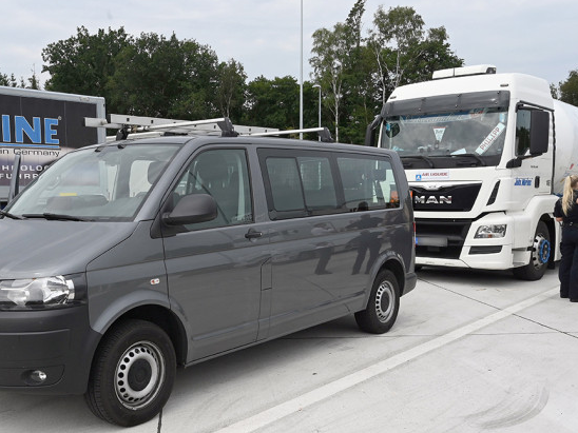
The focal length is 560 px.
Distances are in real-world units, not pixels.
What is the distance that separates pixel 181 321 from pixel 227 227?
80cm

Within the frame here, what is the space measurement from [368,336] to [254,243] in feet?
7.20

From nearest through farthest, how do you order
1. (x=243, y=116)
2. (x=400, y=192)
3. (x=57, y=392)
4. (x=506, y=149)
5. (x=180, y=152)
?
(x=57, y=392)
(x=180, y=152)
(x=400, y=192)
(x=506, y=149)
(x=243, y=116)

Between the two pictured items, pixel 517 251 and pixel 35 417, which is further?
pixel 517 251

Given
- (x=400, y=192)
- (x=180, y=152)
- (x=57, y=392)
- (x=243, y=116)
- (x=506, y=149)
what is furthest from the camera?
(x=243, y=116)

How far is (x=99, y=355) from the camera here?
3.46m

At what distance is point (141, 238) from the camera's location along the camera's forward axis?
12.0ft

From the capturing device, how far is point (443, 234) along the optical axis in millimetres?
8917

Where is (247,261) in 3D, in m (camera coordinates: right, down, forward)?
(-0.32, 0.35, 4.33)

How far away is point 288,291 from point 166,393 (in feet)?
4.47

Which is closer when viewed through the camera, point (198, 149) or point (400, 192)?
point (198, 149)

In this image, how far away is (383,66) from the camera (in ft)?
156

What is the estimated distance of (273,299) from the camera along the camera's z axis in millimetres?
4606

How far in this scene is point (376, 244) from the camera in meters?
5.78

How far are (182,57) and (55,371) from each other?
176 ft

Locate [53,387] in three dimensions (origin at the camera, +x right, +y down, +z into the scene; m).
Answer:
(-1.41, 1.02, 3.31)

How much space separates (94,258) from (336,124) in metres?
47.1

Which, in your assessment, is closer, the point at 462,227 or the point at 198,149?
the point at 198,149

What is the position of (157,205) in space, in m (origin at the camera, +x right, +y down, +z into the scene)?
(-0.90, -0.07, 3.80)

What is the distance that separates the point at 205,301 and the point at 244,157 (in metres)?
1.23

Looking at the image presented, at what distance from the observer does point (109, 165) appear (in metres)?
4.32

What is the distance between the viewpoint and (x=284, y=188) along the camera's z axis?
478 cm

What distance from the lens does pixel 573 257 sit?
7.82 m
